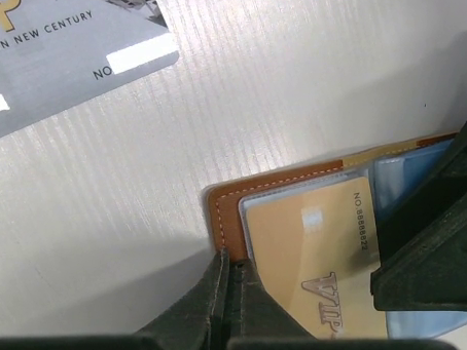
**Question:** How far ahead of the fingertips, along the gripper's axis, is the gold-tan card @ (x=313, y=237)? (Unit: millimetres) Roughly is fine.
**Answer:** About 14 mm

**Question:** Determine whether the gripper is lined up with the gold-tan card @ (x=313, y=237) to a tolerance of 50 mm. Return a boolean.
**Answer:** True

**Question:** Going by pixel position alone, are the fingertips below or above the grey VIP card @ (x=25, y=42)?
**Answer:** Below

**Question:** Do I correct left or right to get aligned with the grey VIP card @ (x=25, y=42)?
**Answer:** Left

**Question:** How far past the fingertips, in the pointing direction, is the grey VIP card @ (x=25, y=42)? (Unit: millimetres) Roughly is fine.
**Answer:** About 30 mm

